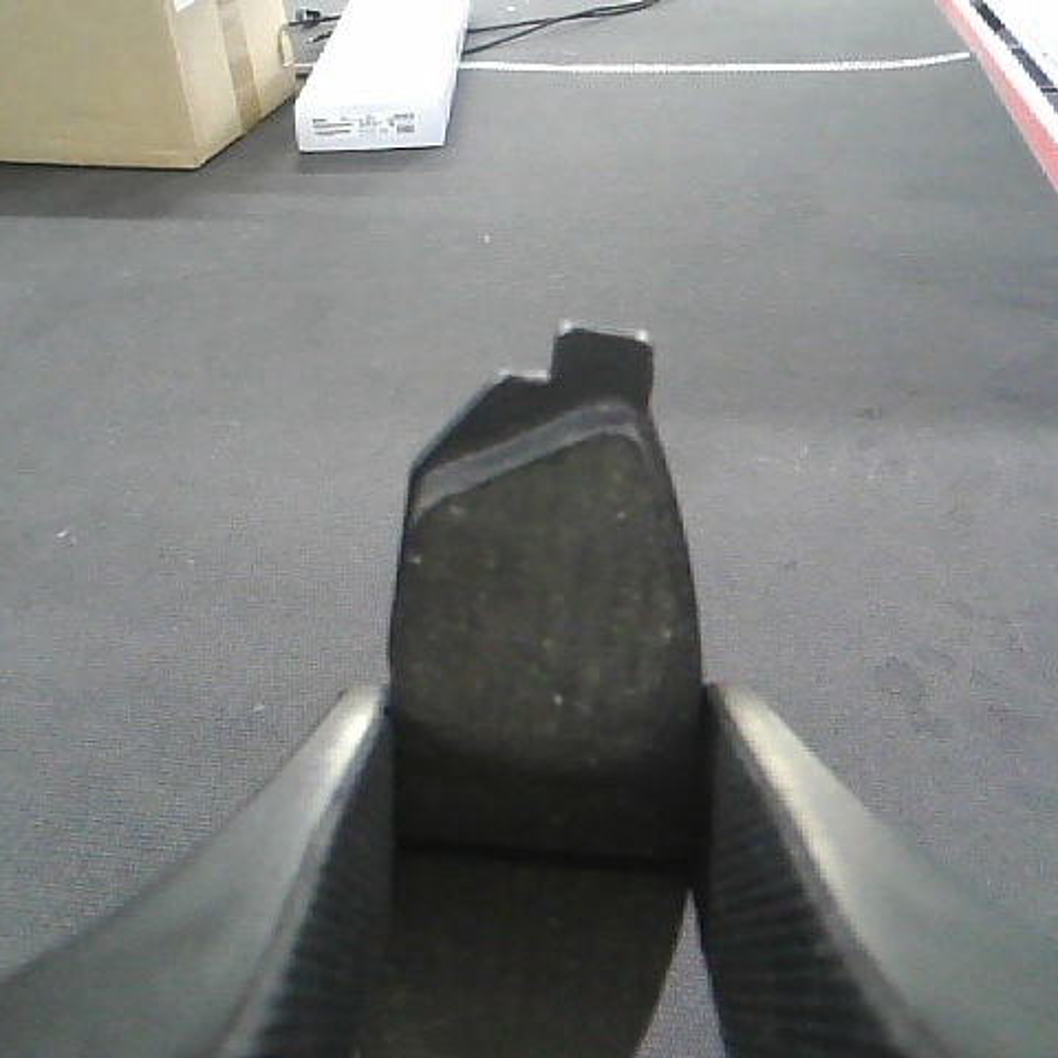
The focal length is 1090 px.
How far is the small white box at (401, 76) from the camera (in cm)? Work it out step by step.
Actual span ≈ 14.6 cm
Edges: (309, 76), (455, 76)
Apparent span = 455 - 309 = 146 px
Depth = focal length * actual span / apparent span = 1090 * 14.6 / 146 = 109.0 cm
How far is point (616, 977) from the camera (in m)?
0.12
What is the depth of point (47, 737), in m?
0.46
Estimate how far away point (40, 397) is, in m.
0.70
